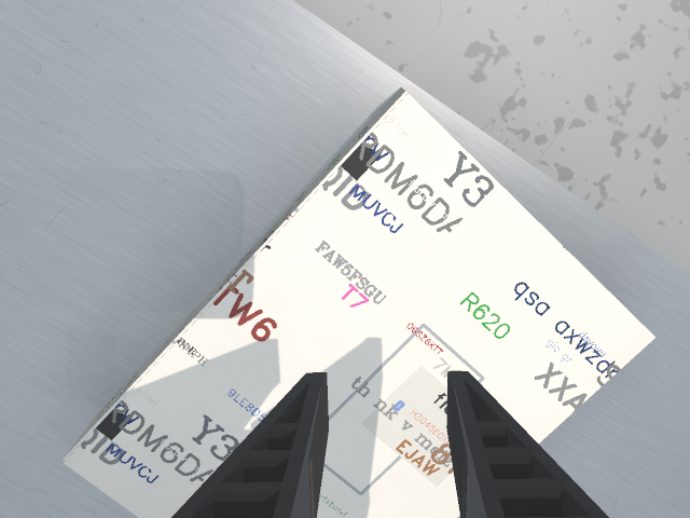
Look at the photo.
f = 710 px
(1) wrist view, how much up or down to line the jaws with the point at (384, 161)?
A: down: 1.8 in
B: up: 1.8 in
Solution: B
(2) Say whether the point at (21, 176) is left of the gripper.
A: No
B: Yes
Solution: B
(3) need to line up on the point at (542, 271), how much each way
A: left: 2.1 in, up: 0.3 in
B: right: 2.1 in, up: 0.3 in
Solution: B
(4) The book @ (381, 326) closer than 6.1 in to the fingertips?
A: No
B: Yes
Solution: B
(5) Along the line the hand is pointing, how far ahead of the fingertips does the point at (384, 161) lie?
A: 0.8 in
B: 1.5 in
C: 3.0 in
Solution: C
